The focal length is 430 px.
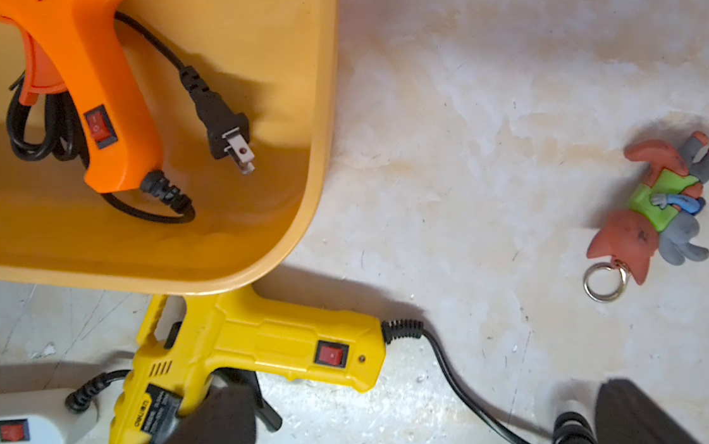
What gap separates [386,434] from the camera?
9.93 inches

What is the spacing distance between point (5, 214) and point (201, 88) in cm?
11.5

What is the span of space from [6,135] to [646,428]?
0.30m

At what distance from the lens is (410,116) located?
0.22 meters

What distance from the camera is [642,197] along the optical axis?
0.639 ft

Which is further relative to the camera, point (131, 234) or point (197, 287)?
point (131, 234)

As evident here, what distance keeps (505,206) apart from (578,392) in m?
0.11

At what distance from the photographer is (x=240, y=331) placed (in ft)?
0.72

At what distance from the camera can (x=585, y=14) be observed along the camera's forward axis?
0.20 metres

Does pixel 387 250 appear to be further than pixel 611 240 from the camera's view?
Yes

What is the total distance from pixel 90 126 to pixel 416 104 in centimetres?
14.7

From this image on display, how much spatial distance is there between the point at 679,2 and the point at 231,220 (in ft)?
0.84

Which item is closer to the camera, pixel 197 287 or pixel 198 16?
pixel 197 287

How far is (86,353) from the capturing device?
0.27 metres

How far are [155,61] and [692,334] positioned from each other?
32.0 centimetres

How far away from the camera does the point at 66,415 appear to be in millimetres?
268

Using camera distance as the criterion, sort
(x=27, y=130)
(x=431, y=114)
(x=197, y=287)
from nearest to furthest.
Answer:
1. (x=197, y=287)
2. (x=431, y=114)
3. (x=27, y=130)

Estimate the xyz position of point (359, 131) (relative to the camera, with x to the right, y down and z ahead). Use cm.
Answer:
(0.4, -4.6, 22.5)

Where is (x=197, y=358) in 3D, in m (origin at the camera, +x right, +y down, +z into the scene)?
(-0.071, 0.057, 0.219)

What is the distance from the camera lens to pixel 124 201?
0.24 metres

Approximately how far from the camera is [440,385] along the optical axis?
24.3cm

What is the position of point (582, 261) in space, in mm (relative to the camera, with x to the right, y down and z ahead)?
(125, 20, 219)

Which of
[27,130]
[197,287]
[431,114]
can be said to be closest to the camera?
[197,287]
